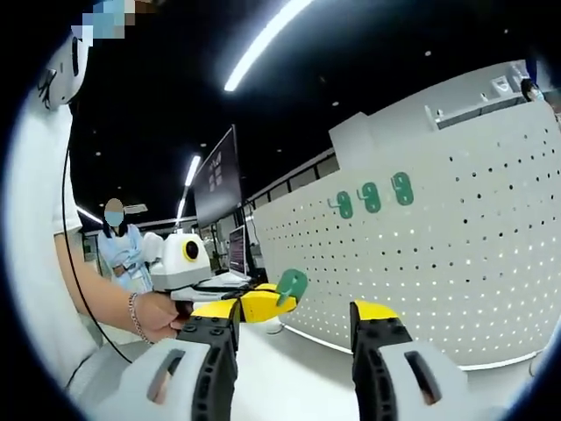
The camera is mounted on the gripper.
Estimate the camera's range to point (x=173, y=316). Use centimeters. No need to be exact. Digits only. 16
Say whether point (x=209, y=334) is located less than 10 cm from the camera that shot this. yes
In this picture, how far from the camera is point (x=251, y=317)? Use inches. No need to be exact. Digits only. 6
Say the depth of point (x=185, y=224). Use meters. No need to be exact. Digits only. 5.27
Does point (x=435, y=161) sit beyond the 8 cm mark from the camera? yes
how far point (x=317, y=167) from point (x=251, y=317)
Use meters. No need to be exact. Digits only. 4.07
